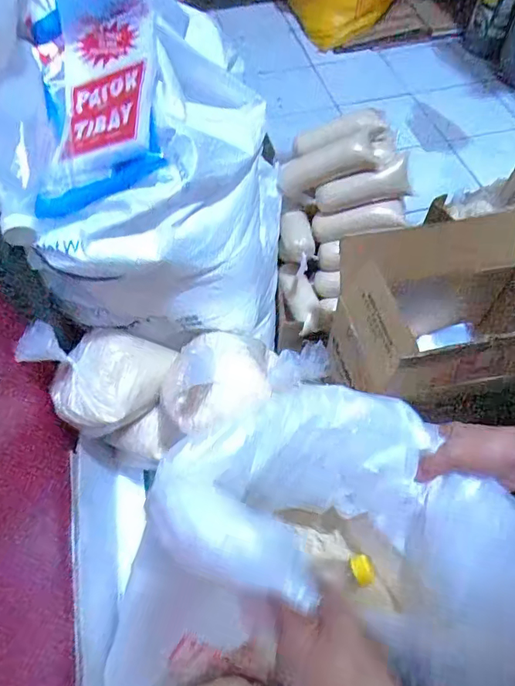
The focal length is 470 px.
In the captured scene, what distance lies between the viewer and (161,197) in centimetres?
41.2

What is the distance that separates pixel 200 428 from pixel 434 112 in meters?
1.042

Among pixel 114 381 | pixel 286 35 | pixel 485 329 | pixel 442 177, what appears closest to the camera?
pixel 114 381

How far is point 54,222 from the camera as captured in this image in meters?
0.411

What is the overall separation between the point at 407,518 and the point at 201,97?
525 mm

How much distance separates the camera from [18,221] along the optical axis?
39.9cm

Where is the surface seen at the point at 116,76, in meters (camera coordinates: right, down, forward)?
(-0.136, -0.259, 0.440)

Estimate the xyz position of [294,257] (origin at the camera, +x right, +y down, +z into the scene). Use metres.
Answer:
(0.056, -0.131, 0.716)

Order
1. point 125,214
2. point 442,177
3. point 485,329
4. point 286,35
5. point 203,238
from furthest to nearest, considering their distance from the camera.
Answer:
point 286,35, point 442,177, point 485,329, point 203,238, point 125,214

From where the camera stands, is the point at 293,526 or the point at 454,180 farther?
the point at 454,180

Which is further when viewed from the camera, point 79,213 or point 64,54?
point 64,54

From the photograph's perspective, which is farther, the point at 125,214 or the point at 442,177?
the point at 442,177

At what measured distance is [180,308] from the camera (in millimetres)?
521

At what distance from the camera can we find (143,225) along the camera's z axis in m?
0.420

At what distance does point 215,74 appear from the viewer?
50.8cm

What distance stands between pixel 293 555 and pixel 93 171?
14.69 inches

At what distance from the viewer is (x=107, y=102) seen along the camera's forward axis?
0.435 m

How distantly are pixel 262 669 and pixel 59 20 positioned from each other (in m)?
0.730

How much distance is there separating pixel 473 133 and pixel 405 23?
62.2 cm

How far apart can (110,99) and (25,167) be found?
0.342 feet

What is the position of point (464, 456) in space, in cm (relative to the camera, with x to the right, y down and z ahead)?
(20.1, 11.0, 47.4)

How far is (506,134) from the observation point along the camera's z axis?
1.130 meters

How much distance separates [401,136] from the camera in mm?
1048
